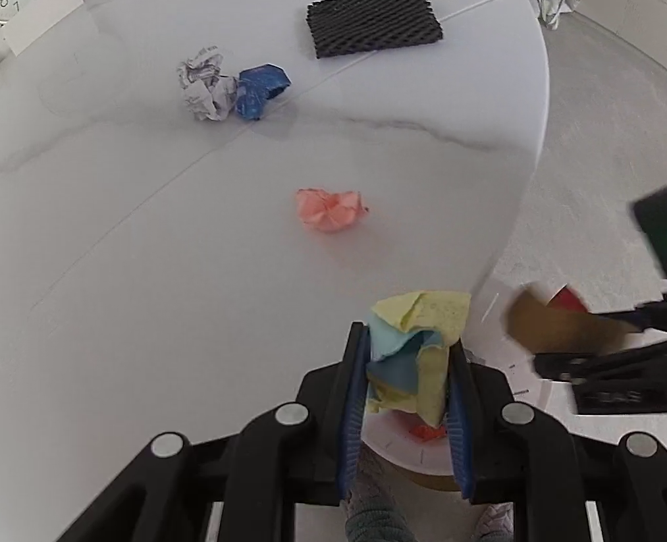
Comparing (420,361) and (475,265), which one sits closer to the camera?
(420,361)

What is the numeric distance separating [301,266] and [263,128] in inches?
5.27

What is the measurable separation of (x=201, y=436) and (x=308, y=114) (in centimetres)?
25.5

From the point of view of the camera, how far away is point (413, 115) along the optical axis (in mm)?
301

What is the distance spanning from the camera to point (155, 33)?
44.2 centimetres

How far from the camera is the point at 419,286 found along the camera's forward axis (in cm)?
24.5

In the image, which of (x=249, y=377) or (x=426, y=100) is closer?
(x=249, y=377)

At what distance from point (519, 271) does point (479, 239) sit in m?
0.84

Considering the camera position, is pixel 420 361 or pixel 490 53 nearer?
pixel 420 361

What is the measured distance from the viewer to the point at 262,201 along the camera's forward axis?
11.42 inches

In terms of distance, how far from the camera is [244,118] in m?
0.33

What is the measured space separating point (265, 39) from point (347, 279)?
0.963ft

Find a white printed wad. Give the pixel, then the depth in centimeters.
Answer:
[203, 83], 30.6 centimeters

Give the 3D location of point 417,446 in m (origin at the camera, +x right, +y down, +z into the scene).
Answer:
(0.108, 0.247, 0.521)

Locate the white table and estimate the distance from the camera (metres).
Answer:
(113,243), 0.302 metres

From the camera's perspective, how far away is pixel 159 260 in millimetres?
285

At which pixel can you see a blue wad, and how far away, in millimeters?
(261, 85), 297 millimeters

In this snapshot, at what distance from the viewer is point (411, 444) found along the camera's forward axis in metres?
0.53

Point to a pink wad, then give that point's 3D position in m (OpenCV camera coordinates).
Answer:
(328,208), at (-0.003, -0.040, 0.257)

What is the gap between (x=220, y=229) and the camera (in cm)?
28.6

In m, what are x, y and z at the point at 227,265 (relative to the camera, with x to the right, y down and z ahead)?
(-0.073, -0.003, 0.273)
